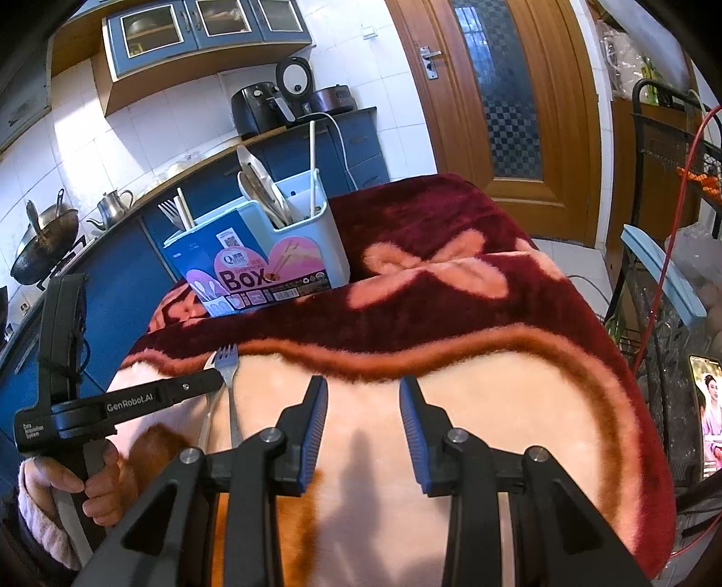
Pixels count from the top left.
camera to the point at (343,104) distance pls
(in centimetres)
108.2 cm.
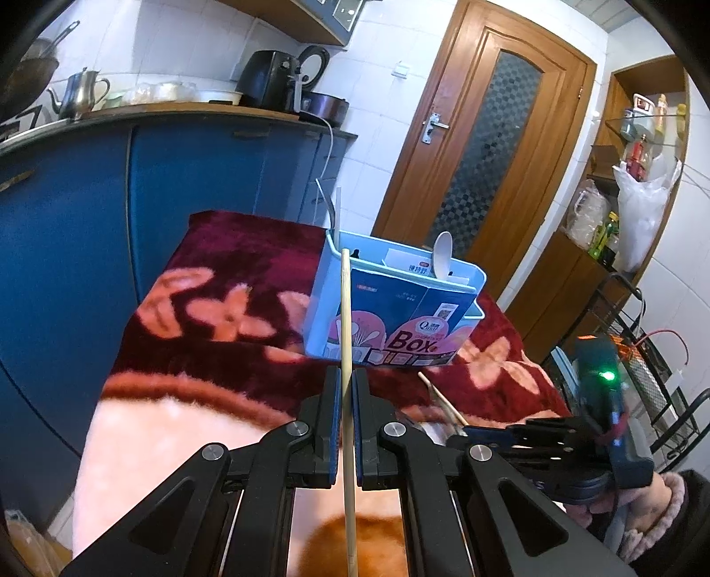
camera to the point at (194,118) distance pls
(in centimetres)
40.5 cm.
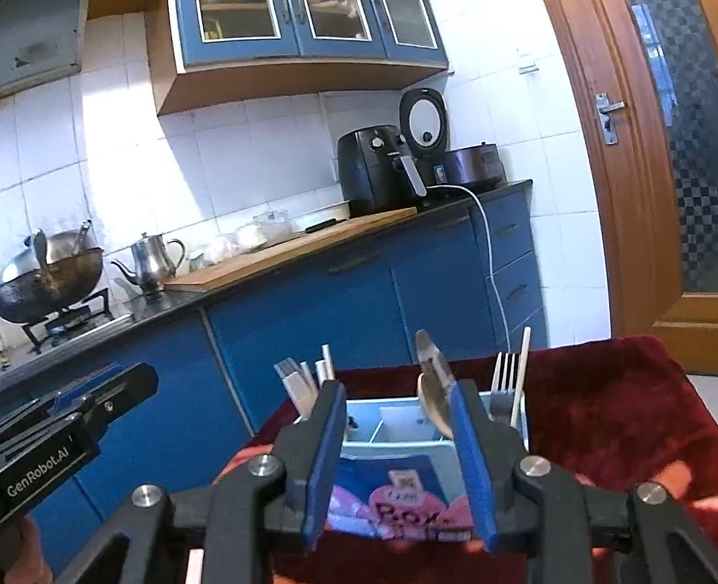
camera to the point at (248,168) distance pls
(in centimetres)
127.9 cm.
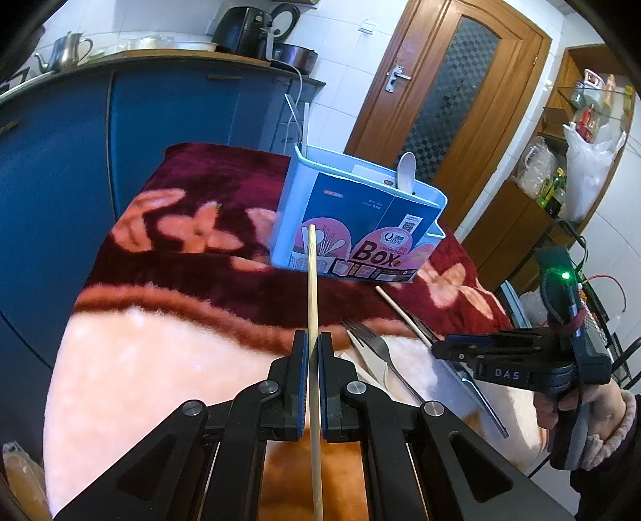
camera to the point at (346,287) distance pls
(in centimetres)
25.8 cm.
